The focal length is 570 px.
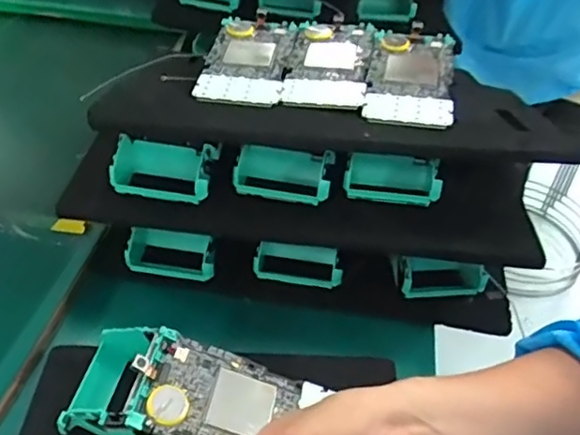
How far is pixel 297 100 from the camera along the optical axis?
442 millimetres

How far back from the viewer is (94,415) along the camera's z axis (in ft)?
1.119

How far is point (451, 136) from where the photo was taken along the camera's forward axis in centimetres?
40.4

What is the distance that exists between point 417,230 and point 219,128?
0.515ft

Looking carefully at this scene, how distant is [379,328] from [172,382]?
18.7 cm

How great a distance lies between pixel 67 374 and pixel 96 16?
0.599 m

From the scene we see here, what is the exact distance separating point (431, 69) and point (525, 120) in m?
0.085

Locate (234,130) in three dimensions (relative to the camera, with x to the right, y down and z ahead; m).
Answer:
(-0.037, -0.059, 0.389)

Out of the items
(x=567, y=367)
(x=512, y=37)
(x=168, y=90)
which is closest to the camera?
(x=567, y=367)

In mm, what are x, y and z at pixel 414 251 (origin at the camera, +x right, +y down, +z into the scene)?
(89, 24, 411)

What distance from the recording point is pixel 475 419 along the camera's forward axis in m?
0.329

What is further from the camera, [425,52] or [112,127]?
[425,52]

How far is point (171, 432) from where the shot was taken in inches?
13.30

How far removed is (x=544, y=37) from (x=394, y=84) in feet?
2.100

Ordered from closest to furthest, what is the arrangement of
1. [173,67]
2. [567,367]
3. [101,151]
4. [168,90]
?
[567,367], [101,151], [168,90], [173,67]

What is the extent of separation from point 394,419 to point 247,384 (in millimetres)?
104

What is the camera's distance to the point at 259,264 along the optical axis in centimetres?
46.0

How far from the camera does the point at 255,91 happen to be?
0.444m

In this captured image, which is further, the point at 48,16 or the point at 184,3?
the point at 48,16

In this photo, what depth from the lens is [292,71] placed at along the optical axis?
1.546 feet

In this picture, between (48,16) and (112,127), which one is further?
(48,16)

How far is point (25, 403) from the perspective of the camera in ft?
1.279

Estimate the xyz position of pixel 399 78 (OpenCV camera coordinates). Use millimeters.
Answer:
(88, -111, 459)
